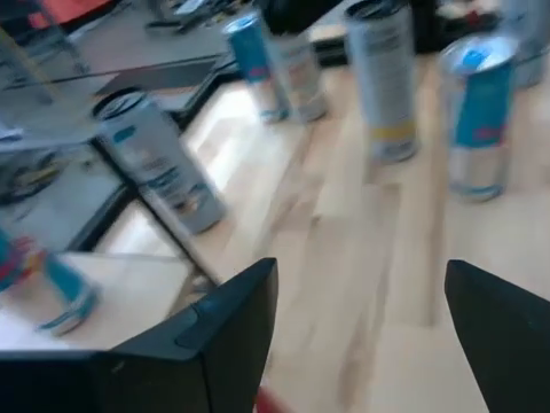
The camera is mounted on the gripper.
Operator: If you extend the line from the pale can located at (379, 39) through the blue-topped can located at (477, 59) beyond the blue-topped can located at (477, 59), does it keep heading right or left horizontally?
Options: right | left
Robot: right
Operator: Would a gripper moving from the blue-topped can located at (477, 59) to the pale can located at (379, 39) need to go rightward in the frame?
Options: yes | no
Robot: no
